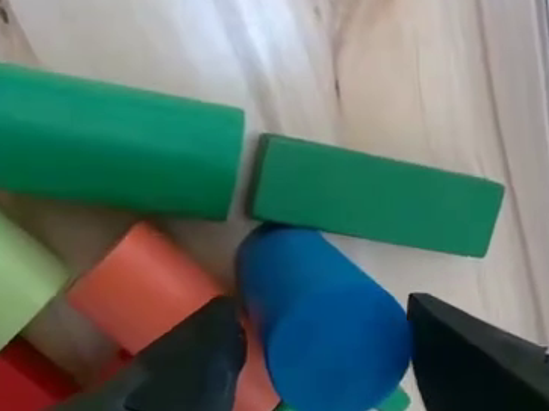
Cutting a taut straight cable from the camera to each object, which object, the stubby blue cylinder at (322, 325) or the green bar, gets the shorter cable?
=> the stubby blue cylinder
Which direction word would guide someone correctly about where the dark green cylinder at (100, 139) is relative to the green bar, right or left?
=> left
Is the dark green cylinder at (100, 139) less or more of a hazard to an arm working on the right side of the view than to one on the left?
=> less
